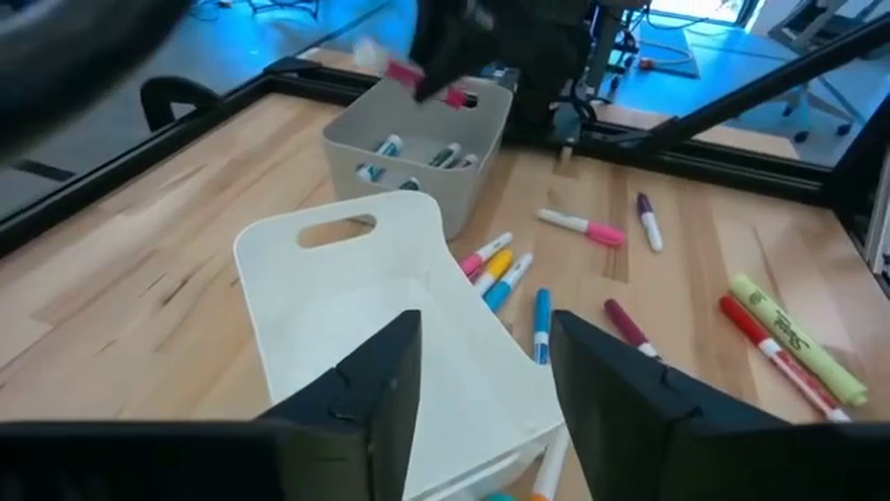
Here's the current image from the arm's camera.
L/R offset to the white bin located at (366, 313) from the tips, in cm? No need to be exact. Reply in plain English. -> To line the gripper up with the white bin located at (366, 313), it needs to move 7 centimeters to the left.
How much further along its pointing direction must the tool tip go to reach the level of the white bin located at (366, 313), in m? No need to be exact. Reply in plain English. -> Depth-wise, along the approach, the white bin located at (366, 313) lies in front of the fingers by 0.21 meters.
